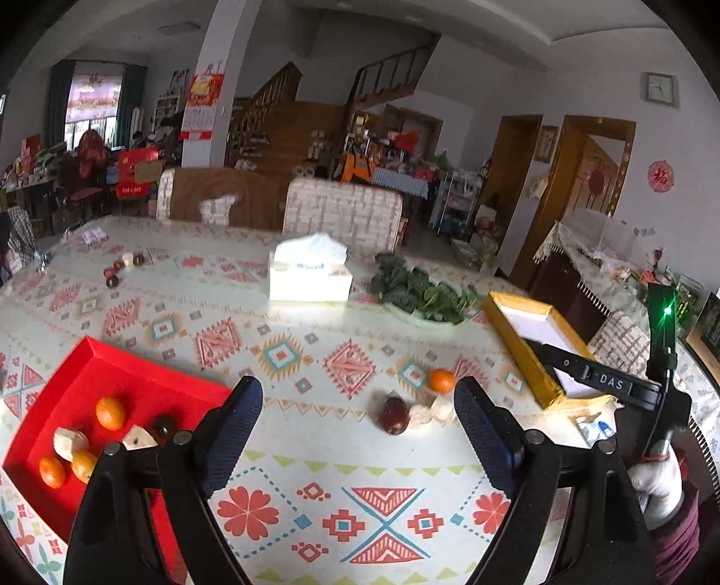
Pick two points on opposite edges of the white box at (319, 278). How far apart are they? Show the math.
Physical size ~ 13.7 cm
Edge pixels: (269, 276), (352, 280)
Apparent size = sqrt((352 - 269)**2 + (280 - 276)**2) = 83 px
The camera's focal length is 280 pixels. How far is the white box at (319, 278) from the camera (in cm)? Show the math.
Depth = focal length * physical size / apparent size = 280 * 13.7 / 83 = 46.2 cm
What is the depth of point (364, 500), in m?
0.212
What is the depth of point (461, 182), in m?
3.534
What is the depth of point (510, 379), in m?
0.402
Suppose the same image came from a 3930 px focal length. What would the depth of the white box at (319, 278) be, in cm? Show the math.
Depth = focal length * physical size / apparent size = 3930 * 13.7 / 83 = 648.7 cm
